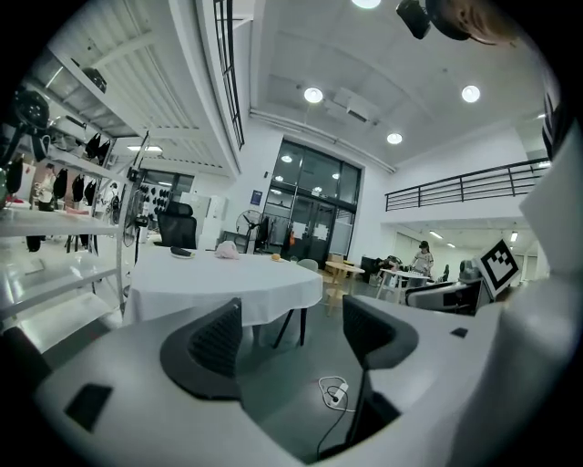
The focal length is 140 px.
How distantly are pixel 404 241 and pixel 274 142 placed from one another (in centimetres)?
704.4

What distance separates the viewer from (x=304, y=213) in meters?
4.726

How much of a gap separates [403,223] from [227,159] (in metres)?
6.049

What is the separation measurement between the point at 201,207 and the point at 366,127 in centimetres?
607.6

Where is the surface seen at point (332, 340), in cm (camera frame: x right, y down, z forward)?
(40.9, 110.1, 116.4)

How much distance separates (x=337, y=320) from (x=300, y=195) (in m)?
3.974

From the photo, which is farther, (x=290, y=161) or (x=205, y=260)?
(x=290, y=161)

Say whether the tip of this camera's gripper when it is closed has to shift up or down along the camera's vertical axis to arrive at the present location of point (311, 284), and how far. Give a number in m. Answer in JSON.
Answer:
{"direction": "down", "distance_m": 0.296}

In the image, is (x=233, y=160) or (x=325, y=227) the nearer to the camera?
(x=233, y=160)

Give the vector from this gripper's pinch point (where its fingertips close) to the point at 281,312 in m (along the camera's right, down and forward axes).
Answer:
(-0.068, 0.381, 0.578)

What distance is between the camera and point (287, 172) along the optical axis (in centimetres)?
458.7

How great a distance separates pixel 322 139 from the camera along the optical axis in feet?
14.672

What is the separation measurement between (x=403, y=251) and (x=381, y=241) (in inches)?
65.62

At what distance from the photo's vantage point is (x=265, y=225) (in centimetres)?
417.3

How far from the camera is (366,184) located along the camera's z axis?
5043 mm

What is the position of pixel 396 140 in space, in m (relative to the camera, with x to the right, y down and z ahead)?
(3.560, -3.135, 3.475)

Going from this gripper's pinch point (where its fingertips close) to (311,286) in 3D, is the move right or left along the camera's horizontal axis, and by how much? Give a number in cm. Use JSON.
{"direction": "right", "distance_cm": 12.3}

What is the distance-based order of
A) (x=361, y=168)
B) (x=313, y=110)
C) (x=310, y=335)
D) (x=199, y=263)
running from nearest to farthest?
1. (x=199, y=263)
2. (x=310, y=335)
3. (x=313, y=110)
4. (x=361, y=168)

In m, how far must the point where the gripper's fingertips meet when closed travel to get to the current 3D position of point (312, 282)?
0.869

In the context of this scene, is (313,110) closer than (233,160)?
No

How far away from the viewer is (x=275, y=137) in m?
4.234

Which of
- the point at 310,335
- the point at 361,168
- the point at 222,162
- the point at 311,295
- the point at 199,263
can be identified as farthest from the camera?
the point at 361,168

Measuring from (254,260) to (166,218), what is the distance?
1075 millimetres

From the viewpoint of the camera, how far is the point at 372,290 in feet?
10.869

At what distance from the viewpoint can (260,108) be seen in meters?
3.694

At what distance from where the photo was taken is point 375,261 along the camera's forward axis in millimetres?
4103

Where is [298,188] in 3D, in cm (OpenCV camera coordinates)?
(22.1, -155.1, 463.3)
